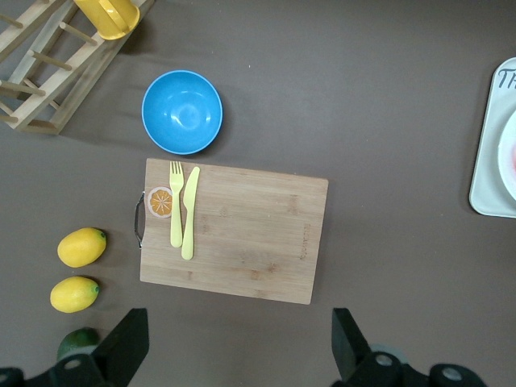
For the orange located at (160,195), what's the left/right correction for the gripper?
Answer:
17.4 centimeters to the left
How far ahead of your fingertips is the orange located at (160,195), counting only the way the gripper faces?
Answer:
41.1 centimeters
